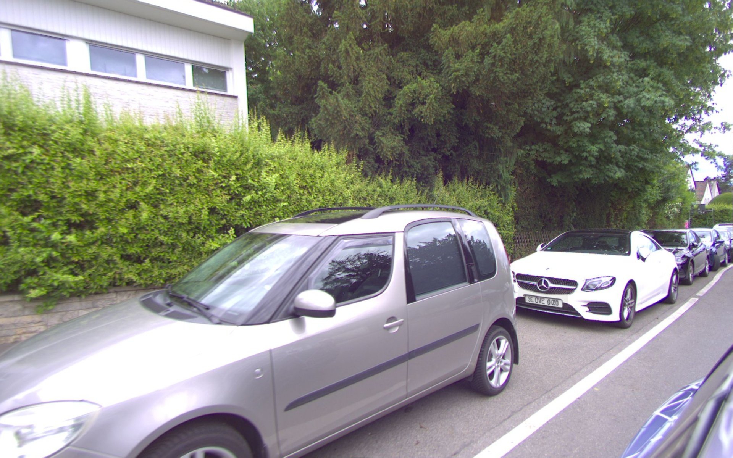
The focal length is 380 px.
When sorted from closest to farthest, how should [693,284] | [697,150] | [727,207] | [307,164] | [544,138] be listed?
[307,164] < [693,284] < [544,138] < [697,150] < [727,207]

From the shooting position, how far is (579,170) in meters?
10.7

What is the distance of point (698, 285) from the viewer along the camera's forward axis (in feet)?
30.7

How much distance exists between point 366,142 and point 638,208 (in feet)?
56.1

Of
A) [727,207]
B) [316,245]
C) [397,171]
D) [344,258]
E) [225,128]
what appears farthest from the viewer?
[727,207]

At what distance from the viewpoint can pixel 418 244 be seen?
2.92 meters

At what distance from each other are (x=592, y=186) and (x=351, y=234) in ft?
48.4

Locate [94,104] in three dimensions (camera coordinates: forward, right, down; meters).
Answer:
(4.68, -3.30, -1.42)

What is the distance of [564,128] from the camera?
1076 cm

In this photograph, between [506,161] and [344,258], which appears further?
[506,161]

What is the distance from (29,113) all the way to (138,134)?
1.03 metres

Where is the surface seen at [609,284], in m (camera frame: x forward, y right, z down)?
(5.41, 3.54, 0.82)

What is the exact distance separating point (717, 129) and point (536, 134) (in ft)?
25.1

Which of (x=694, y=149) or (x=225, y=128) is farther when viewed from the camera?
(x=694, y=149)

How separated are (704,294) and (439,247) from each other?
8625mm

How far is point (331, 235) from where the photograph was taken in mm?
2414

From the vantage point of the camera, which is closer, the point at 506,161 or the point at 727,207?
the point at 506,161

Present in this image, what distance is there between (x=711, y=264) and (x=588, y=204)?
4.15 meters

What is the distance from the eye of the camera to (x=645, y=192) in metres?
16.2

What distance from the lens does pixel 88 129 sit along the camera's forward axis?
4432 millimetres

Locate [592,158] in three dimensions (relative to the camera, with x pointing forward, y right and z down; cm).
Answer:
(1162, 708, -196)

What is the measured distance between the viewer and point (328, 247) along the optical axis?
7.76ft

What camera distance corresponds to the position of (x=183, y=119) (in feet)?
17.6
